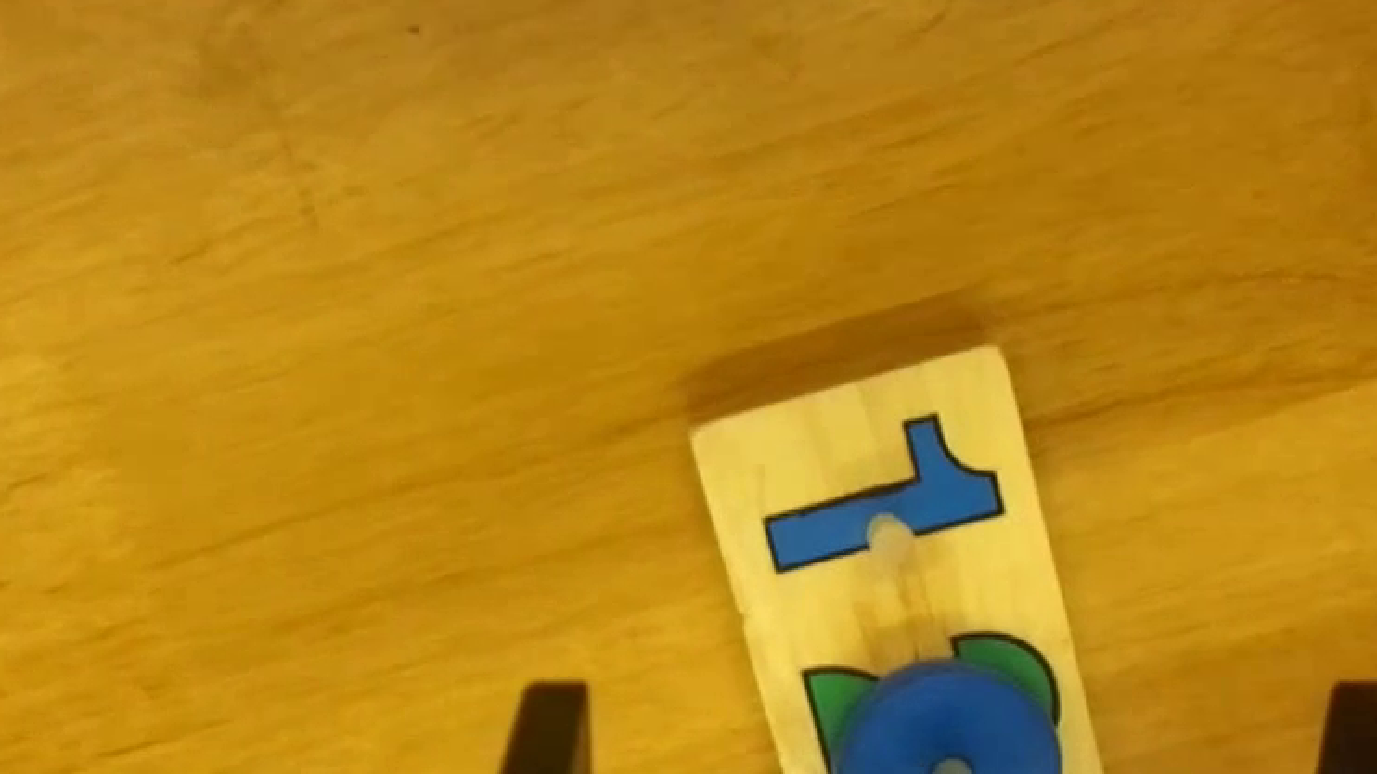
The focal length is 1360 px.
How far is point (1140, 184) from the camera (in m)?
0.223
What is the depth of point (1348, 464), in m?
0.232
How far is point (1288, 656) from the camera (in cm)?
23.9
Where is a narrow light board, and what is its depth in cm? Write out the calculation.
Location: (893, 446)
Endpoints: (780, 759), (1081, 683)
Apparent size = sqrt((1081 - 780)^2 + (759 - 683)^2) = 310 px
Actual size: about 5.3 cm
Distance = focal length * actual size / apparent size = 1360 * 5.3 / 310 = 23.3 cm
